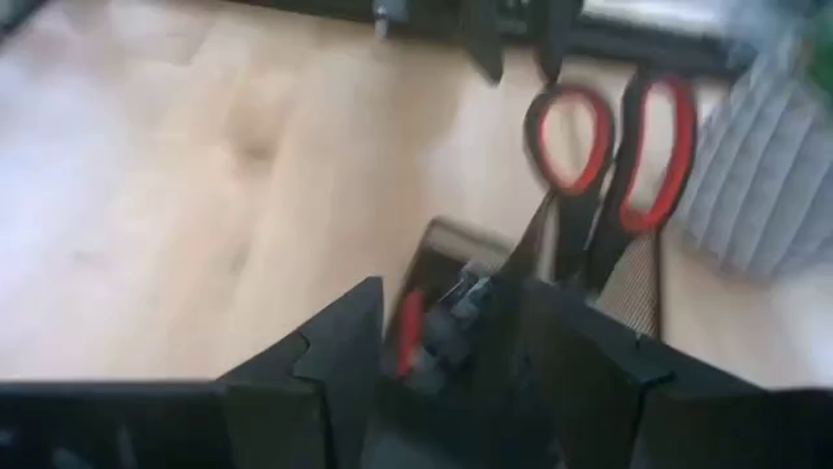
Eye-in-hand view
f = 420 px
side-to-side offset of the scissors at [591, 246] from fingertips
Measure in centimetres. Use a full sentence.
The lateral shift required before the jaws line up with the scissors at [591, 246] is 7.0 centimetres to the right.

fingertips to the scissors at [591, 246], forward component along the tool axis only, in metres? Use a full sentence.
Projected onto the approach axis, the distance from the fingertips to the scissors at [591, 246] comes to 0.083 metres.

